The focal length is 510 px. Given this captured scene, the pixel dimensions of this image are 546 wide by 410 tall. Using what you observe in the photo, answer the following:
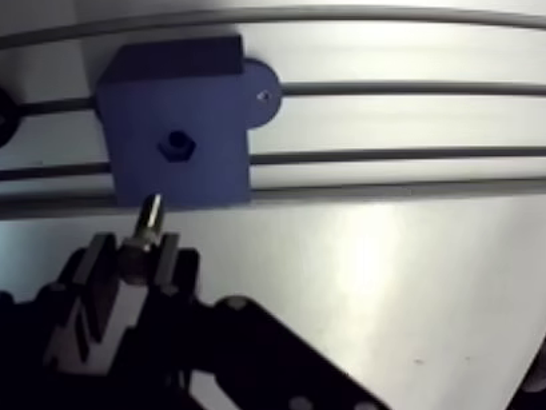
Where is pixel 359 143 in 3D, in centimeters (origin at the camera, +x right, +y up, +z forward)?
(5.9, 4.2, 34.5)

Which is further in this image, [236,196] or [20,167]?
[20,167]

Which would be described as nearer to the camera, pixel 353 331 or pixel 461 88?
pixel 461 88

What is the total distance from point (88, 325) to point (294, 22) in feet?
0.736

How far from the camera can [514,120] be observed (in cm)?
34.0

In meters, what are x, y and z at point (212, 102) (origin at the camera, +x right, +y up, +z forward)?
(-0.029, 0.051, 0.249)

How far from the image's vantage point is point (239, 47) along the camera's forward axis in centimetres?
27.6

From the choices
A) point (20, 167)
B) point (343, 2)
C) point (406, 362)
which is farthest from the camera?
point (406, 362)

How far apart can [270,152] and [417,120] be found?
103mm

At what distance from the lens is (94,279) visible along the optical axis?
14.0 centimetres

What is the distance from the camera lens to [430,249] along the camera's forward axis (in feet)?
1.277

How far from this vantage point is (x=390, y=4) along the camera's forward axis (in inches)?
11.44

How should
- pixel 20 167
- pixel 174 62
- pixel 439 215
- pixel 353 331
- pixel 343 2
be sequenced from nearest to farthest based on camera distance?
1. pixel 174 62
2. pixel 343 2
3. pixel 20 167
4. pixel 439 215
5. pixel 353 331

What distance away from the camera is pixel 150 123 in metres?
0.252

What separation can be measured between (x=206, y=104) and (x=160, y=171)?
0.046 metres

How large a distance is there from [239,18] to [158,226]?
0.538ft

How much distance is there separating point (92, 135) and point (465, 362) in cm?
40.5

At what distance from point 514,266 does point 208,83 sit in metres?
0.310

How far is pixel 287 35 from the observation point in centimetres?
30.0

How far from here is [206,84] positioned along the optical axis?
24.3cm

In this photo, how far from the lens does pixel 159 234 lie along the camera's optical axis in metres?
0.185

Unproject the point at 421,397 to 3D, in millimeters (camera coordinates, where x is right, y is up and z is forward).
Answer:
(161, -205, 506)

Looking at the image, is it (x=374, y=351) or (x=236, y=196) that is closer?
(x=236, y=196)
